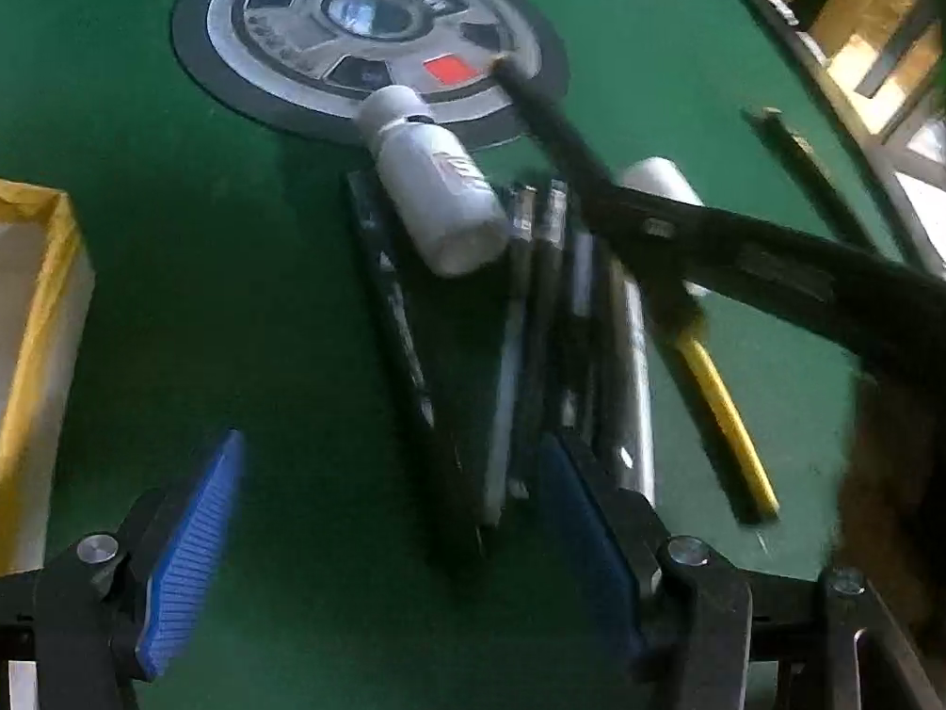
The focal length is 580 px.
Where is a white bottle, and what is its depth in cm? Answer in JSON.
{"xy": [455, 217], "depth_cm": 19.4}
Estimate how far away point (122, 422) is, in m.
0.164
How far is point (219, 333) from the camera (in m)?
0.188
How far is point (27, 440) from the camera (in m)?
0.122
